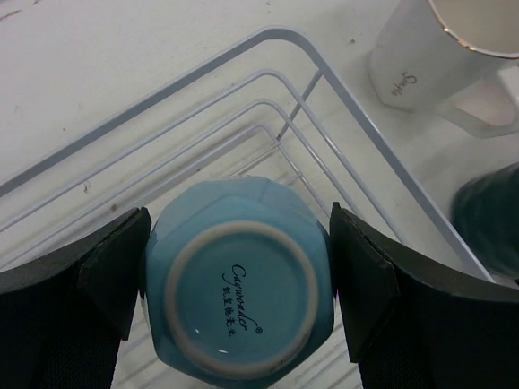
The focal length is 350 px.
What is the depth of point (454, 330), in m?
0.057
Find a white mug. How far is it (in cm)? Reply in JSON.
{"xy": [428, 53], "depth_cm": 21.2}
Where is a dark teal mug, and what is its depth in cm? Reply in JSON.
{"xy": [496, 207], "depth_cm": 23.0}
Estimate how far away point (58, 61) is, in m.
0.293
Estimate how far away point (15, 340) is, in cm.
7.0
